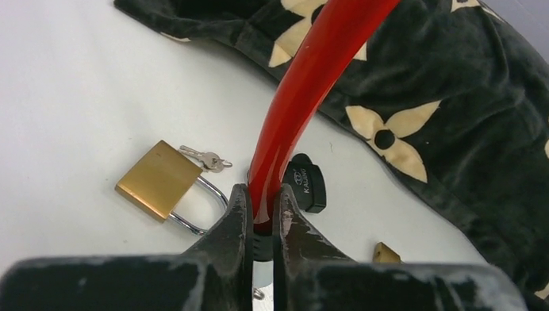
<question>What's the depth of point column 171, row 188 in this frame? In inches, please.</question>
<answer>approximately 11.9 in</answer>
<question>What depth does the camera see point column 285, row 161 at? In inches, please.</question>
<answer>approximately 4.4 in</answer>
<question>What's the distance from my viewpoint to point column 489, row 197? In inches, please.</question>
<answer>approximately 19.4 in</answer>
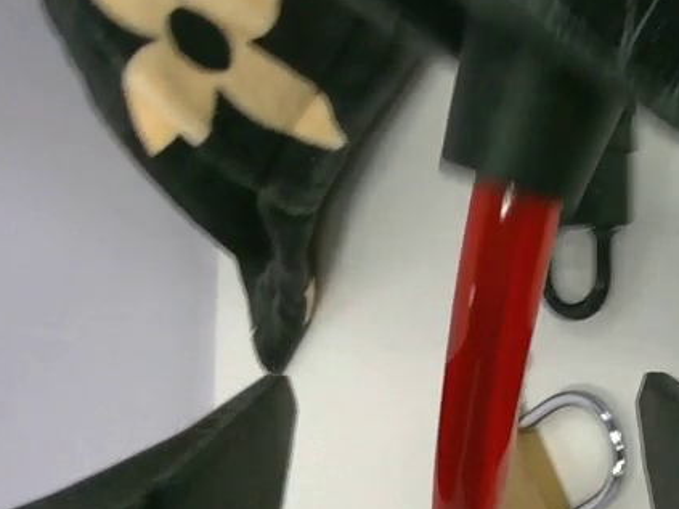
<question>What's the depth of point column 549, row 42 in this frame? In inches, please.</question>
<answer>approximately 3.0 in</answer>
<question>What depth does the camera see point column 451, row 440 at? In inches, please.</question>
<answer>approximately 4.0 in</answer>
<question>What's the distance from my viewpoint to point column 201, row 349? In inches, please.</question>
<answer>approximately 27.1 in</answer>
